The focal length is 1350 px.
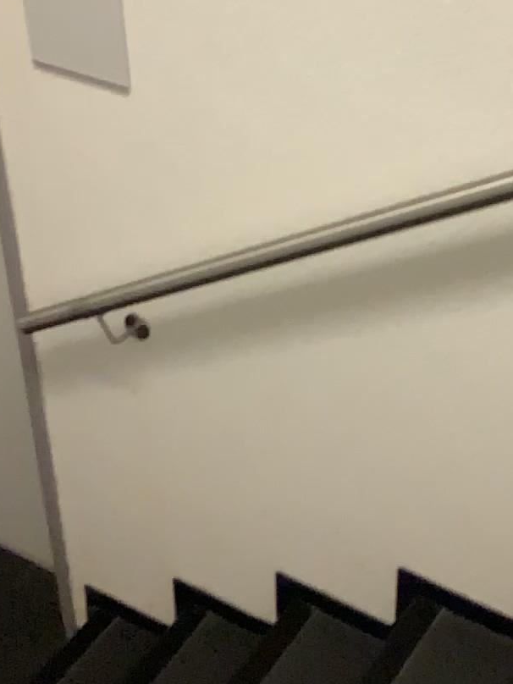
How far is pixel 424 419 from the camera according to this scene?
2.28 metres

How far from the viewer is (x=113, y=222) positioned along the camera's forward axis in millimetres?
2450

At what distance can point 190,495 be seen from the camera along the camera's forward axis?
279cm

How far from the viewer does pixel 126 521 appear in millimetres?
2965

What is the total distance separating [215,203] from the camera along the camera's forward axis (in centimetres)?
227

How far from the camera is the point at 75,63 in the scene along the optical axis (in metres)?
2.28

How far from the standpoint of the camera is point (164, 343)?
2.56 metres

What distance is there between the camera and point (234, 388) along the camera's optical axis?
2.52m

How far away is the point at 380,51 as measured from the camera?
1.91 m

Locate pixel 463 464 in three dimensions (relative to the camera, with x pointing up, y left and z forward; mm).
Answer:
(-205, -349, 2290)
